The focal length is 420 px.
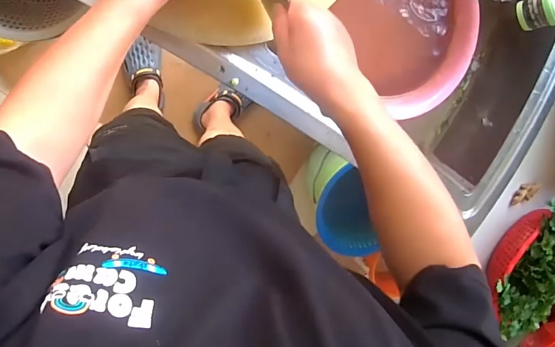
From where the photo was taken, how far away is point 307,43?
0.379m

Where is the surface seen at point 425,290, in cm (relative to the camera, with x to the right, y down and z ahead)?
(13.4, 10.3, 34.6)

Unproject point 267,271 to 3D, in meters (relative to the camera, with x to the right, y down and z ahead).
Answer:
(-0.005, 0.067, 0.285)

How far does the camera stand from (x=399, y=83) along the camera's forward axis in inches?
29.63

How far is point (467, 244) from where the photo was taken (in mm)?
364

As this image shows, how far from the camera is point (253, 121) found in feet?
4.194

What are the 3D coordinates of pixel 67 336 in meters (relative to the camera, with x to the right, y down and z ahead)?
(-0.096, 0.083, 0.175)

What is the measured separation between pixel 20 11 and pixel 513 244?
3.344 ft

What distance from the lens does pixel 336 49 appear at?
0.385m

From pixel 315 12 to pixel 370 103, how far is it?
0.102 meters

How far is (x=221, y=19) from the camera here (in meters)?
0.510

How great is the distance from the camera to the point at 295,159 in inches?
55.47

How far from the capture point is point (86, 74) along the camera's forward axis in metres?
0.320

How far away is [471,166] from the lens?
77.3 cm
